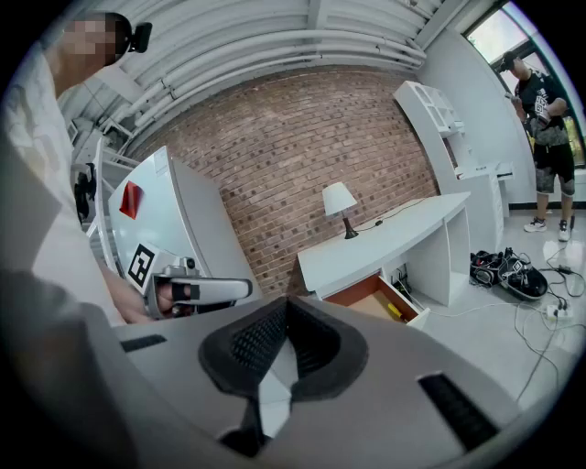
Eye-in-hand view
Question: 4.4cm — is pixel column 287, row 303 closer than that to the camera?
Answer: no

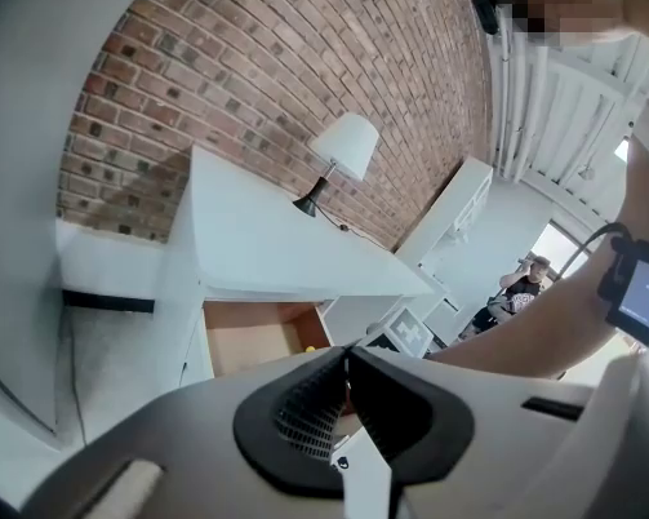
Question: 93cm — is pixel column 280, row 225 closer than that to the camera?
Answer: yes

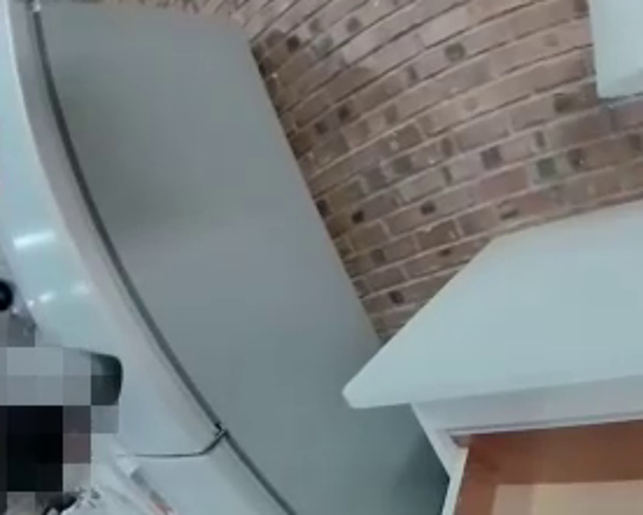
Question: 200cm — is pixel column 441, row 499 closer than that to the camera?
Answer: yes

